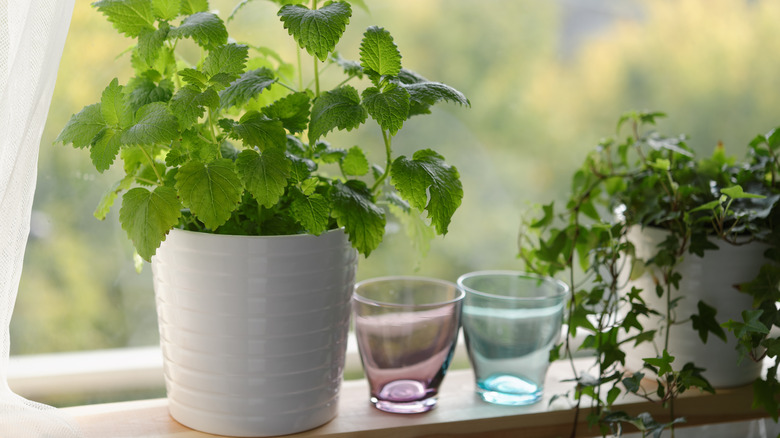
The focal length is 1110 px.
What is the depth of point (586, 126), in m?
0.951
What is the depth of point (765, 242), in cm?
76.8
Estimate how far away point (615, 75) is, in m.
0.951
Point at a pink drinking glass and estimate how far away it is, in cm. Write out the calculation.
Location: (406, 339)
Endpoints: (402, 412), (409, 277)
Span in the image = √((409 − 402)² + (412 − 277)²) = 135 px
Physical span ≈ 9.2 cm
Distance from the camera = focal length × physical span ÷ span in the image = 1110 × 9.2 ÷ 135 = 75.6 cm
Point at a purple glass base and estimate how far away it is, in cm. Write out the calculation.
Location: (405, 398)
Endpoints: (371, 398), (437, 398)
Span in the image = 437 − 371 = 66 px
Physical span ≈ 4.6 cm
Distance from the camera = focal length × physical span ÷ span in the image = 1110 × 4.6 ÷ 66 = 77.4 cm
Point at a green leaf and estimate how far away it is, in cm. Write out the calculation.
Location: (429, 186)
Endpoints: (404, 156), (452, 214)
Span in the image = √((452 − 404)² + (214 − 156)²) = 75 px
Physical span ≈ 4.4 cm
Distance from the camera = focal length × physical span ÷ span in the image = 1110 × 4.4 ÷ 75 = 65.1 cm
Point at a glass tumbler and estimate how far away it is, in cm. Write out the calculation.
Location: (511, 332)
Endpoints: (509, 404), (512, 271)
Span in the image = √((512 − 509)² + (404 − 271)²) = 133 px
Physical span ≈ 9.4 cm
Distance from the camera = focal length × physical span ÷ span in the image = 1110 × 9.4 ÷ 133 = 78.5 cm
